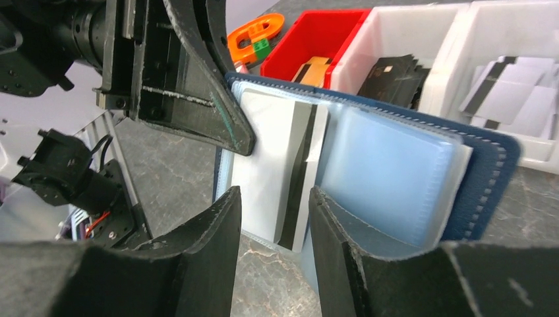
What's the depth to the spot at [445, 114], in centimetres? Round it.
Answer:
32cm
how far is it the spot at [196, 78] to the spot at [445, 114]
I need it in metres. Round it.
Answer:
0.28m
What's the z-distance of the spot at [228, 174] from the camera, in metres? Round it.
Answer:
0.18m
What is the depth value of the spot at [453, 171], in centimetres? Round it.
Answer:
11cm
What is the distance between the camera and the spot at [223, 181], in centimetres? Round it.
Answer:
18cm
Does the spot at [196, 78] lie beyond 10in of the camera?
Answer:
no
